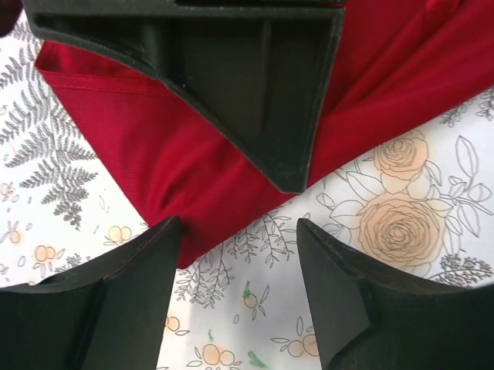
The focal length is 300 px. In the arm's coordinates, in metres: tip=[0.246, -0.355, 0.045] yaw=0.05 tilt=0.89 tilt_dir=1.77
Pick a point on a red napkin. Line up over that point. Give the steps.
Red napkin: pixel (414, 58)
Where the gripper would land: (243, 221)
Error right in the picture ≈ 0.086 m
Error up in the picture ≈ 0.083 m
Picture right, in the arm's axes = (cos(yaw), sin(yaw)) = (cos(0.05), sin(0.05)) = (0.999, 0.050)
Picture up, in the arm's axes = (-sin(yaw), cos(yaw)) = (-0.050, 0.999)
Move = error right * picture right + error up * picture up = 0.086 * (0.999, 0.050) + 0.083 * (-0.050, 0.999) = (0.082, 0.087) m
Goal = tip + move = (0.246, -0.355) + (0.082, 0.087) = (0.328, -0.268) m
Distance to move = sqrt(0.082^2 + 0.087^2) = 0.120 m
Lined up before the move (within 0.02 m)? 0.120 >= 0.02, so no
